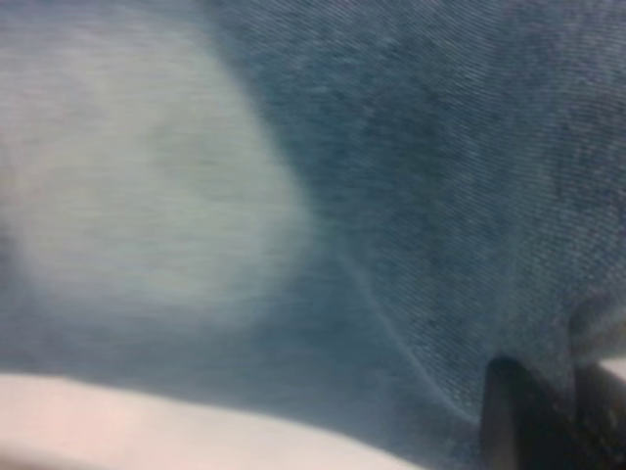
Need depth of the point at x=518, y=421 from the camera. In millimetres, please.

The depth is 100 millimetres.

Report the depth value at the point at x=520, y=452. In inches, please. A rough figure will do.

4 inches or so.

